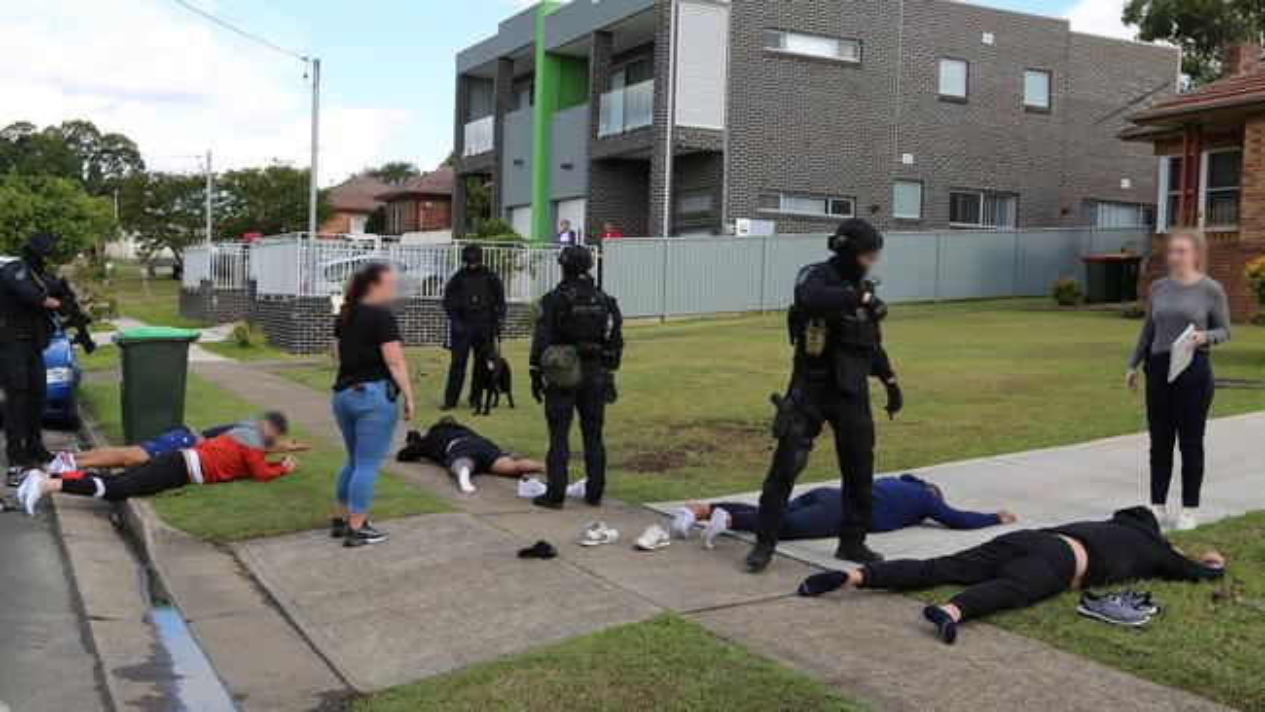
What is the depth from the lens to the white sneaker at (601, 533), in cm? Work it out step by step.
Edge pixels: (578, 540), (619, 534)
Physical size across the line of sight ≈ 23.3 cm
Size in the image = √((619 − 578)² + (540 − 534)²) = 41 px
Focal length ≈ 1190 px
Distance = focal length × physical size ÷ size in the image = 1190 × 23.3 ÷ 41 = 676.3 cm
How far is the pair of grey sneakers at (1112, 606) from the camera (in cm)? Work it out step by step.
Edge pixels: (1078, 602), (1156, 612)
Physical size across the line of sight ≈ 32.5 cm
Size in the image = √((1156 − 1078)² + (612 − 602)²) = 79 px
Distance = focal length × physical size ÷ size in the image = 1190 × 32.5 ÷ 79 = 489.6 cm
